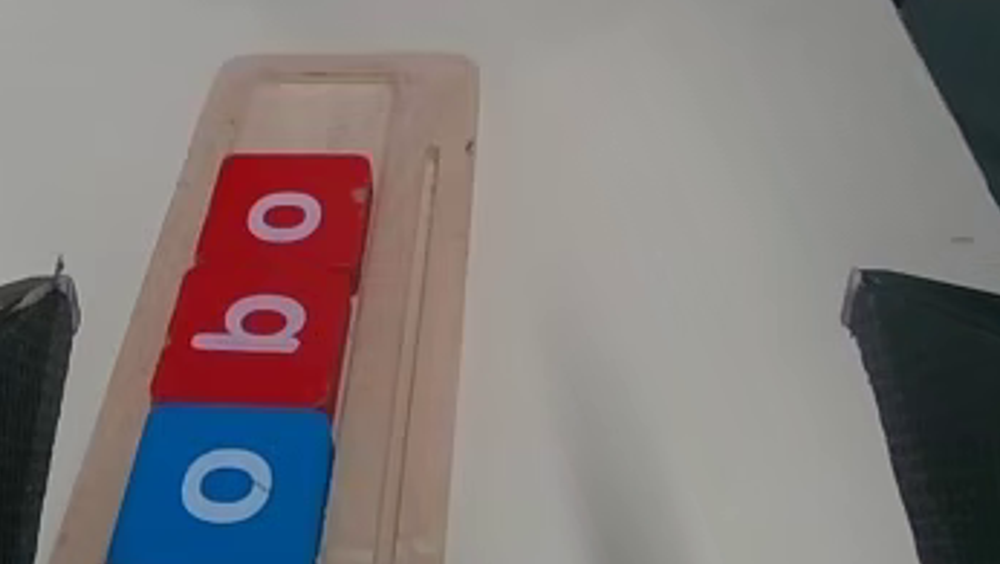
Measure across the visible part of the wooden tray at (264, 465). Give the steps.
Real size ≈ 5.9 cm
Opposite edges: (88, 451), (448, 480)
Size in pixels = √((448 - 88)² + (480 - 451)²) = 361 px
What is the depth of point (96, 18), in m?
0.286
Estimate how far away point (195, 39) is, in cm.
27.6
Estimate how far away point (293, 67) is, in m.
0.259
